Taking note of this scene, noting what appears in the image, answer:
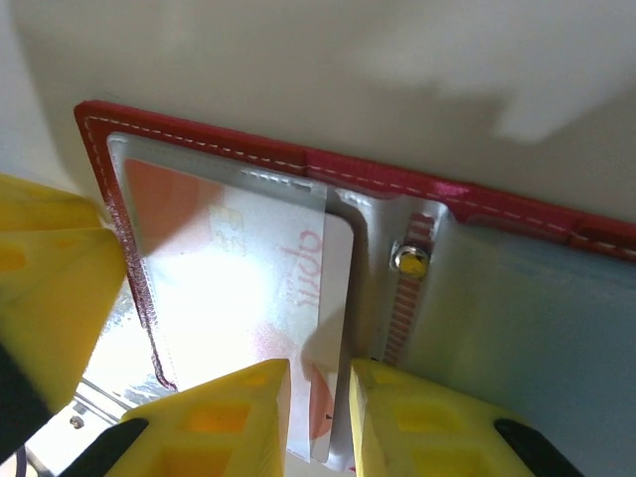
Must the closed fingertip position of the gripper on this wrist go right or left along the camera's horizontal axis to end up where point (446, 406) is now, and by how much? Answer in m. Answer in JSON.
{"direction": "right", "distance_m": 0.022}

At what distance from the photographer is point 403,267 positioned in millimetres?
68

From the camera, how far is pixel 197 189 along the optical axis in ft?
0.266

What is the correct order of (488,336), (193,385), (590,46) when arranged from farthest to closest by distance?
(193,385) > (488,336) > (590,46)

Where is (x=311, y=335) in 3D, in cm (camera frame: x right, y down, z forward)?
(-0.1, 2.2, 8.8)

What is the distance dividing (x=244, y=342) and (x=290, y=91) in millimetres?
65

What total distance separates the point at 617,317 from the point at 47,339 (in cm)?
9.8

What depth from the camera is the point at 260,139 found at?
0.238 feet

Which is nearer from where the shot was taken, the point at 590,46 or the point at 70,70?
the point at 590,46

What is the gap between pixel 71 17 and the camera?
8.0 cm

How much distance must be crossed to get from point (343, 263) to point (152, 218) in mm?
49

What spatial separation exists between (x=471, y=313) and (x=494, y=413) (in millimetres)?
17

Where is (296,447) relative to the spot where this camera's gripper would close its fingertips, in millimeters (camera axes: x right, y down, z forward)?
(-7, 30, 24)

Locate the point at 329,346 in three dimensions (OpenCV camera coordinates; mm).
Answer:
(3, 24, 87)

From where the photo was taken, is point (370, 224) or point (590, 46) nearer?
point (590, 46)

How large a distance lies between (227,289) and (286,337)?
1.8 centimetres

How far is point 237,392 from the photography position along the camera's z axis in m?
0.073

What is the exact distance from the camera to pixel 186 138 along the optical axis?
3.10 inches

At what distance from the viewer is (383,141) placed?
0.063 meters

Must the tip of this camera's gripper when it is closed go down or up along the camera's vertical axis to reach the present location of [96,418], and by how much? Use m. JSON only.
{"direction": "down", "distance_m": 0.084}

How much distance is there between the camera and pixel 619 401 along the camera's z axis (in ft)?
0.202

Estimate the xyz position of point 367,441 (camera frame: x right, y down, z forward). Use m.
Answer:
(0.009, 0.036, 0.070)

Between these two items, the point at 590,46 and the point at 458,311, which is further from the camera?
the point at 458,311

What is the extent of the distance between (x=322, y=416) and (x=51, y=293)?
0.071 metres

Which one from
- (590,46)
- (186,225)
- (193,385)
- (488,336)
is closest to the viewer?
(590,46)

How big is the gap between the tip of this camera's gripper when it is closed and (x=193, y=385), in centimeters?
6.3

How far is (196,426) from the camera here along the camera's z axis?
70 mm
